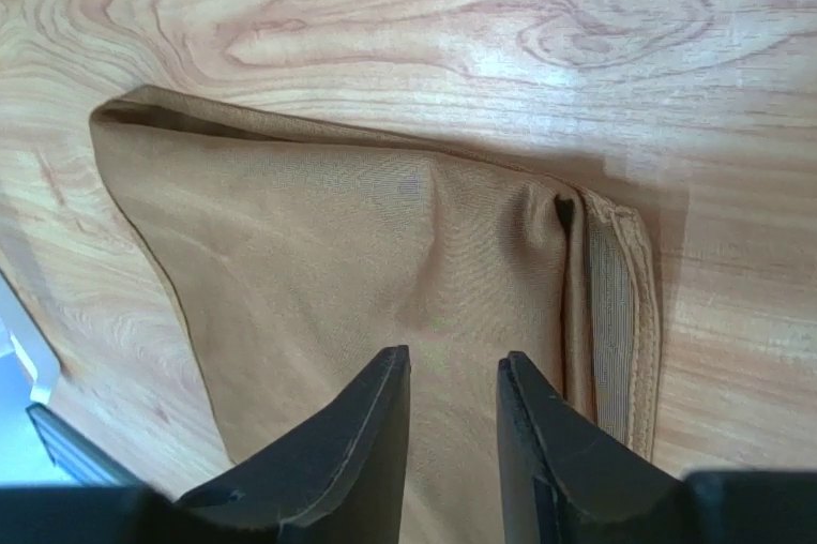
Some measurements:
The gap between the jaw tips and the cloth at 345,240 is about 103 millimeters.
